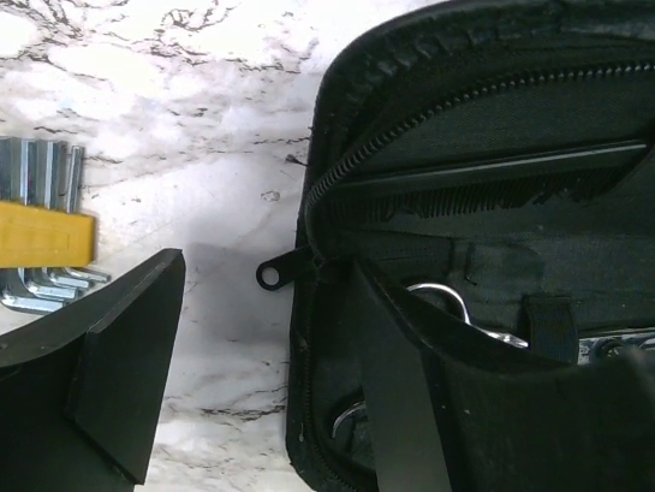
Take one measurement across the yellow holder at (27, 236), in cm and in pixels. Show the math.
Real size ≈ 2.0 cm
Edges: (39, 266), (40, 207)
Size in pixels = √((40 - 39)² + (266 - 207)²) = 59 px
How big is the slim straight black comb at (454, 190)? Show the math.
Real size ≈ 8.7 cm
Edges: (328, 208), (631, 167)
Size in pixels = √((631 - 328)² + (208 - 167)²) = 306 px
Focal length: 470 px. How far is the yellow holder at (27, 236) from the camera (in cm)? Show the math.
Depth = focal length · real size / size in pixels = 470 · 2.0 / 59 = 15.9 cm
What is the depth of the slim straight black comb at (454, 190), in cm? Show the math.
Depth = focal length · real size / size in pixels = 470 · 8.7 / 306 = 13.4 cm
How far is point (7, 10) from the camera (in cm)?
14.5
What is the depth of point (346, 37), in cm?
14.6
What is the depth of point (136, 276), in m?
0.119
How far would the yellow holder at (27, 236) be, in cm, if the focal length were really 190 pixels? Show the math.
Depth = focal length · real size / size in pixels = 190 · 2.0 / 59 = 6.4 cm
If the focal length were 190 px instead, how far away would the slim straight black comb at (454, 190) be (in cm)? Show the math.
Depth = focal length · real size / size in pixels = 190 · 8.7 / 306 = 5.4 cm
